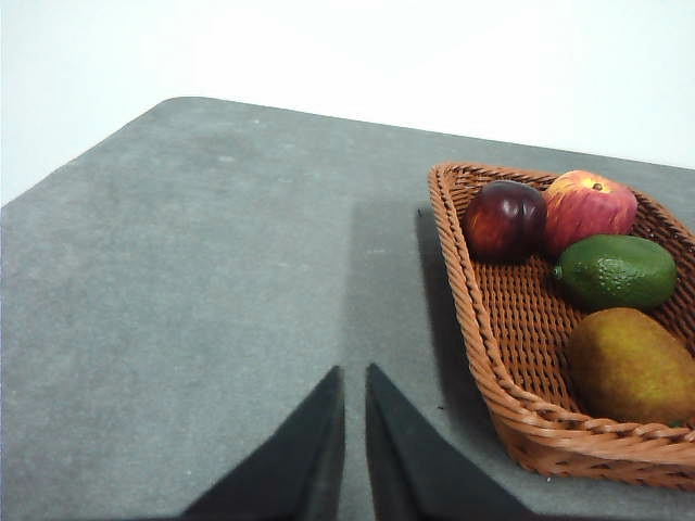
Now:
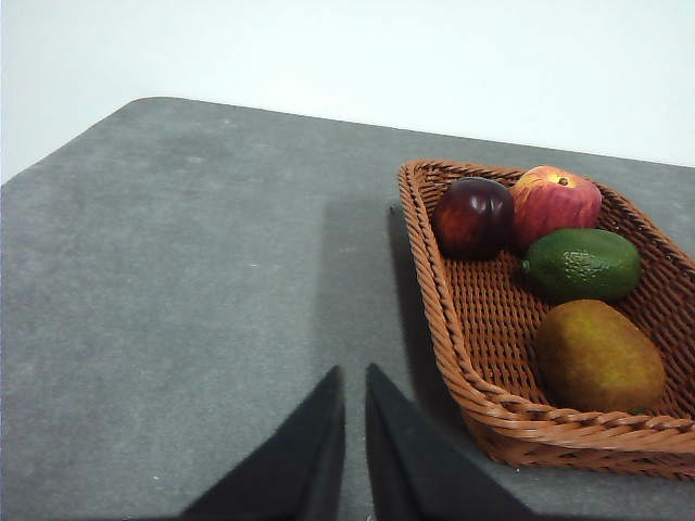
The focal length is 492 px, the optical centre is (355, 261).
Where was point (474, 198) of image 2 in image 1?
[505, 201]
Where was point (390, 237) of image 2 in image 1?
[418, 239]
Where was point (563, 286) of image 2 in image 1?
[596, 293]
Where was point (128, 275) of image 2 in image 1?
[162, 271]
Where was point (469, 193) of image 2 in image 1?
[501, 197]
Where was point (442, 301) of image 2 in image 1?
[475, 305]
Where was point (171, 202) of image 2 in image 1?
[202, 200]
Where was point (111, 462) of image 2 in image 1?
[146, 456]
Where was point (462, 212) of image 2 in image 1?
[493, 216]
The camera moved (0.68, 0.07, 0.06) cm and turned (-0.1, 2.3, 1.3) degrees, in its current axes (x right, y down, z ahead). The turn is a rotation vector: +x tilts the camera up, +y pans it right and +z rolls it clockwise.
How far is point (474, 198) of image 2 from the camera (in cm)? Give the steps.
Match in image 1: (505, 201)
Lens distortion: small
Corrected for the turn = (505, 201) rotated by (0.1, -2.3, -1.3) degrees = (482, 198)
Shift in x = 482 - 474 = 8 px, too small to triangulate
Depth by eye: about 36.9 cm
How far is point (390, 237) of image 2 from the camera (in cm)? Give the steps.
Match in image 1: (418, 239)
Lens distortion: small
Corrected for the turn = (418, 239) rotated by (0.1, -2.3, -1.3) degrees = (398, 237)
Shift in x = 398 - 390 = 8 px, too small to triangulate
Depth by eye: about 43.6 cm
